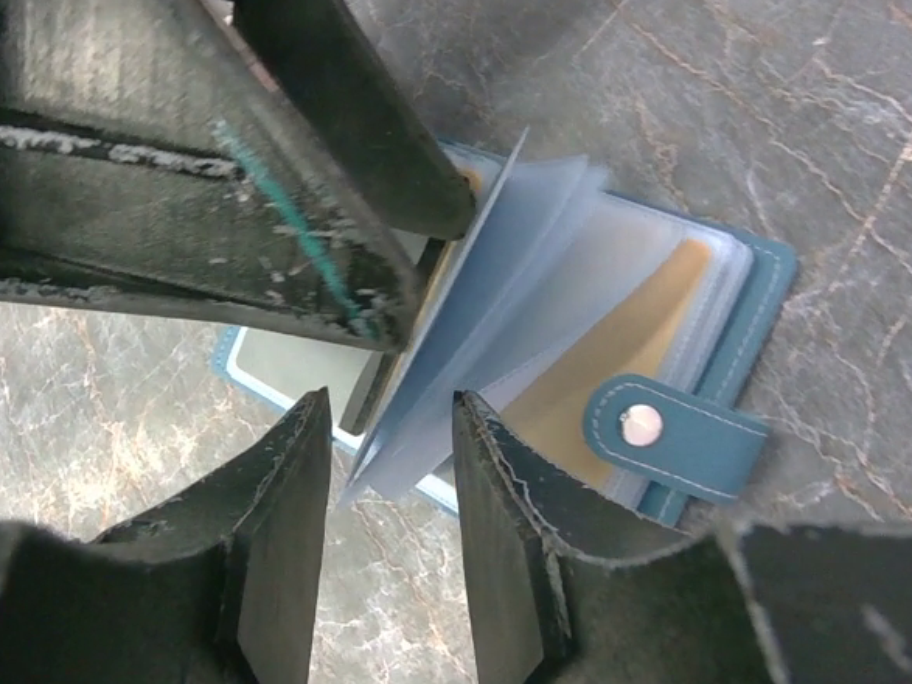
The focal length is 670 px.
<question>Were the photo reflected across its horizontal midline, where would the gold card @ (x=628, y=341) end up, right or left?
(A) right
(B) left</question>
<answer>A</answer>
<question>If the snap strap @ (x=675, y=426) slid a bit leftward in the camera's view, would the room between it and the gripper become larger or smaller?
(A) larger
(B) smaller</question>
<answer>B</answer>
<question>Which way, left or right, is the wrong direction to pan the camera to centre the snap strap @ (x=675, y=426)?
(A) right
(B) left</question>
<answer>B</answer>
